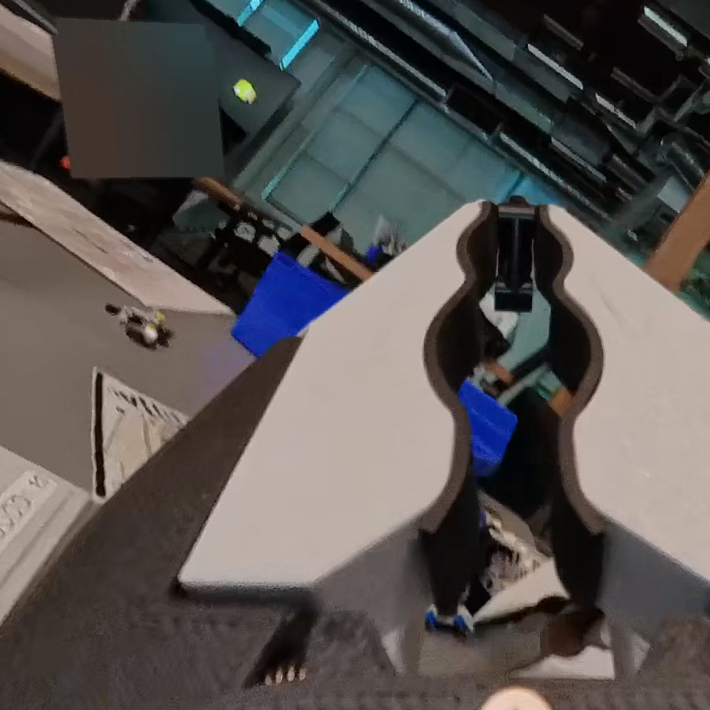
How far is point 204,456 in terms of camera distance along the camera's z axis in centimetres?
8.6

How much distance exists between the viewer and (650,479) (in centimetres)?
7.1

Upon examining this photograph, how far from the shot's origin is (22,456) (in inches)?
13.05

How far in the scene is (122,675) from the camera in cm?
6.8

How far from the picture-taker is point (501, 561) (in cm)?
43.1

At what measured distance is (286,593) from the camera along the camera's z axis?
0.070 metres

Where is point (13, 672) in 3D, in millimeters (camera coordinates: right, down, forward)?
(-27, 26, 71)

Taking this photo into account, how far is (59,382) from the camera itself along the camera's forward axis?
1.379 ft

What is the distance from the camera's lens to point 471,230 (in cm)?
11.7

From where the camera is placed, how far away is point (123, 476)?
14.39 inches
